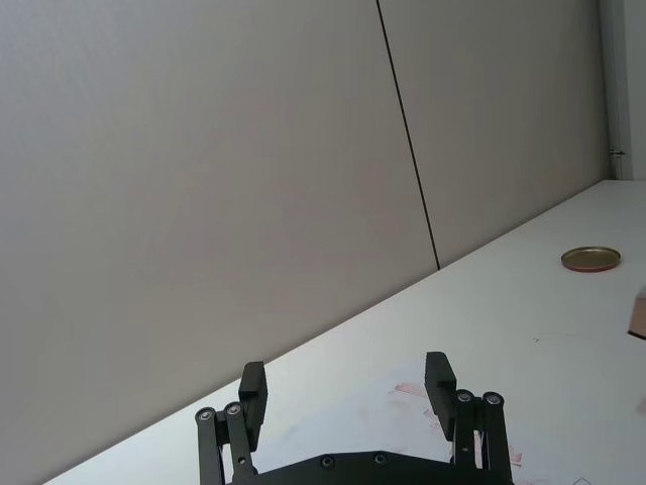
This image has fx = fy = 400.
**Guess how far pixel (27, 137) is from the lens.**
Approximately 34.8cm.

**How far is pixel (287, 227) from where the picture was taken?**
Maybe 47.3cm.

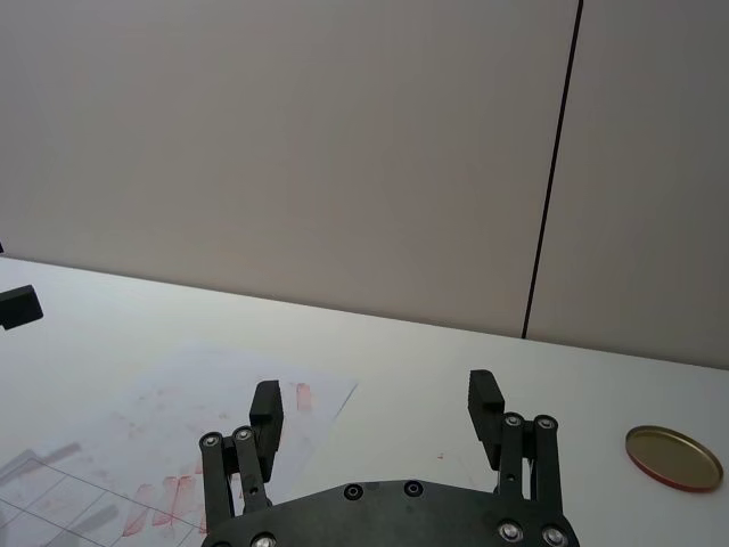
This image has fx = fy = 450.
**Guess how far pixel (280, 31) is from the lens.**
Approximately 45.7cm.

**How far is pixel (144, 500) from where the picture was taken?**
Maybe 32.6cm.

